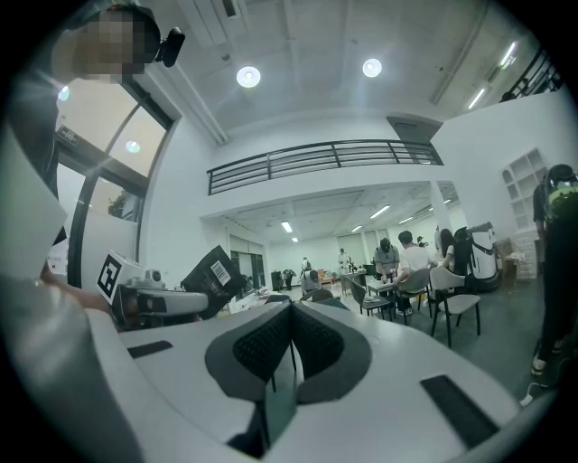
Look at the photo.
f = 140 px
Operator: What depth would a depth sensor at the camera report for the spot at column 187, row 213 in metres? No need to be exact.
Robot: About 2.5 m.
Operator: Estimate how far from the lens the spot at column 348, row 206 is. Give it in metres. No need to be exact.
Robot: About 4.2 m.
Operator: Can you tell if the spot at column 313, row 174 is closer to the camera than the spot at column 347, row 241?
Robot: Yes.
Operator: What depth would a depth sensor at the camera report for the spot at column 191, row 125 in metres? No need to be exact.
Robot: About 2.5 m.
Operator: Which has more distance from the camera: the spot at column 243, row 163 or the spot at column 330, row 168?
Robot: The spot at column 243, row 163.
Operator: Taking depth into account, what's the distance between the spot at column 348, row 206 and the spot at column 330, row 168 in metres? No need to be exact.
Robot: About 1.8 m.
